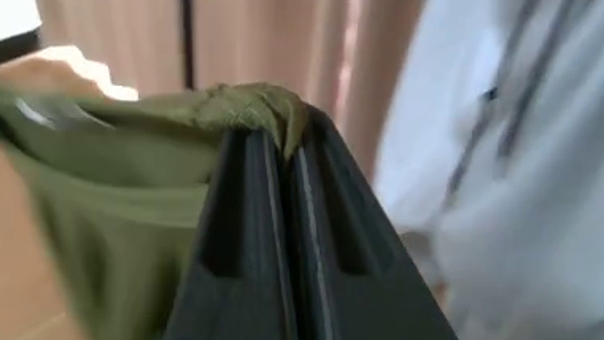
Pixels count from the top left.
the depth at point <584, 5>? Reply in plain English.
Point <584, 5> sits 31.2 cm from the camera.
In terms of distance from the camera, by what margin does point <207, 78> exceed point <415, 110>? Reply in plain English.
From the camera, point <207, 78> is more distant than point <415, 110> by 38.5 cm.
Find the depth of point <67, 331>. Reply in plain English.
The distance from the camera to point <67, 331> is 99.8 cm.
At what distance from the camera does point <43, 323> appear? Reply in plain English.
Relative to the camera, point <43, 323> sits at a depth of 100.7 cm.
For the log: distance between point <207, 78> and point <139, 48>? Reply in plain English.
The actual distance between point <207, 78> and point <139, 48> is close to 21.7 cm.
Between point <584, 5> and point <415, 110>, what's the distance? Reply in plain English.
Taking depth into account, point <584, 5> and point <415, 110> are 27.6 cm apart.
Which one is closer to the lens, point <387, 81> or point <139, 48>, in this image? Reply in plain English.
Between point <387, 81> and point <139, 48>, the one that comes first in depth is point <387, 81>.
